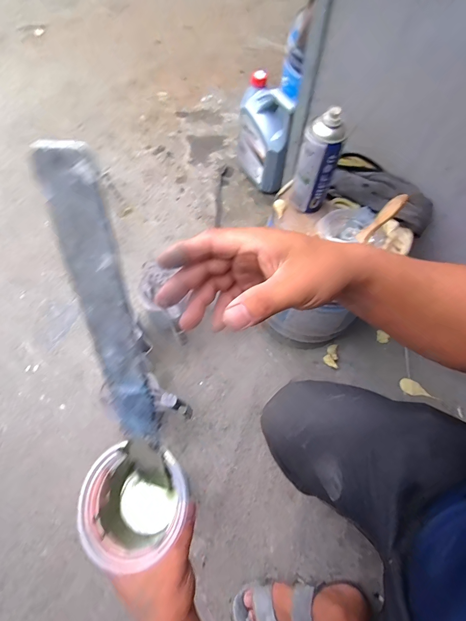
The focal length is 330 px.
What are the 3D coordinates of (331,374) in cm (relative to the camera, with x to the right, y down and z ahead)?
(25.5, 16.5, 85.5)

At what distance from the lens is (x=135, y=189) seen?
3.636ft

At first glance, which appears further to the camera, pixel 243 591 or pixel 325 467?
pixel 243 591

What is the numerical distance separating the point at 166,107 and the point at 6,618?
5.187ft

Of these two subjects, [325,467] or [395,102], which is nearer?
[325,467]

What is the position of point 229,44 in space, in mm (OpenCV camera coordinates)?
(-16, -1289, 1602)

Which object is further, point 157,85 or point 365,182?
point 157,85

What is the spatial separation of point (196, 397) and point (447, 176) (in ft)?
2.261

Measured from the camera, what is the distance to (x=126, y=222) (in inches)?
40.17

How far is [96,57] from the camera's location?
1.518 metres

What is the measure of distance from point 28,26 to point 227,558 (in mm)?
2228

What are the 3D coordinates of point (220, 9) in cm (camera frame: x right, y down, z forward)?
(-6.0, -144.6, 159.0)

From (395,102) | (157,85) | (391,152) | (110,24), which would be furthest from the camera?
(110,24)

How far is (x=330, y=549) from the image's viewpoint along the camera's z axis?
0.693 metres

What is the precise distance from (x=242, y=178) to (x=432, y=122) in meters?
0.650

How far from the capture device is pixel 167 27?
1.496 m

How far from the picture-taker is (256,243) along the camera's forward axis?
23.5cm

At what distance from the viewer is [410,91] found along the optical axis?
51.7cm

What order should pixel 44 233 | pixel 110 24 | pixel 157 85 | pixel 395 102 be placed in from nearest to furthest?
1. pixel 395 102
2. pixel 44 233
3. pixel 157 85
4. pixel 110 24

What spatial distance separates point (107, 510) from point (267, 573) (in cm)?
55.9

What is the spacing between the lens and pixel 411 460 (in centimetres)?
44.3

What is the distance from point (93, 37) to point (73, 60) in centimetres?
16.7

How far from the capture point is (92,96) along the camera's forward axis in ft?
4.352
